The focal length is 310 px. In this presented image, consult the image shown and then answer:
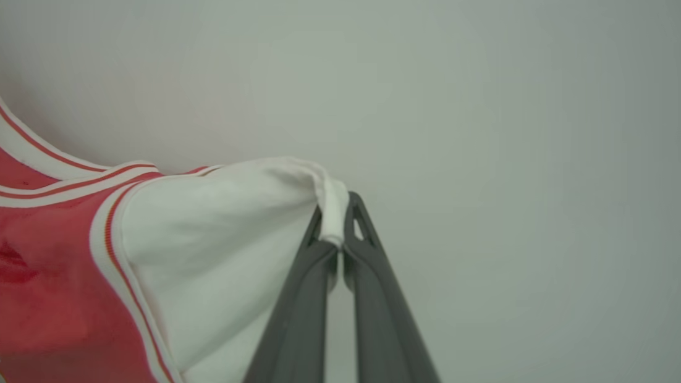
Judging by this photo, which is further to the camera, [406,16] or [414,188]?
[414,188]

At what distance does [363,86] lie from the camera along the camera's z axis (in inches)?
7.70

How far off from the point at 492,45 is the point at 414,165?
8.9 centimetres

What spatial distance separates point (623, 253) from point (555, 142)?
115 mm

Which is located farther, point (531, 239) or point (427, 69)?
point (531, 239)

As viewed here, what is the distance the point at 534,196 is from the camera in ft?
0.73

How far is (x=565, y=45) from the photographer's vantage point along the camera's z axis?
0.596 feet

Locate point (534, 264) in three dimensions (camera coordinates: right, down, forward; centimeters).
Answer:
(15.5, 5.8, 24.3)

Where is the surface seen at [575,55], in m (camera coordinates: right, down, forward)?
(0.146, -0.085, 0.183)

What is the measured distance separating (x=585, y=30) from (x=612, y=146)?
0.08 m

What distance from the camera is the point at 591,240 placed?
0.764ft

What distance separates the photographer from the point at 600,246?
0.23 m

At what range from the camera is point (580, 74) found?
0.19 metres

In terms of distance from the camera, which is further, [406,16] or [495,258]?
[495,258]

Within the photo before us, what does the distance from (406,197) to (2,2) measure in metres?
0.32

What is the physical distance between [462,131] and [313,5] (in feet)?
0.41

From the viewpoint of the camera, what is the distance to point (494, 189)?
0.22m

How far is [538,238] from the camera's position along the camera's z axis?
235 mm

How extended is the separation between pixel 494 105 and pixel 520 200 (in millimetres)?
75

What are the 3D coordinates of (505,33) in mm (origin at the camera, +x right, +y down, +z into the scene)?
(101, -97, 181)

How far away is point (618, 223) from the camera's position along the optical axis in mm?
226
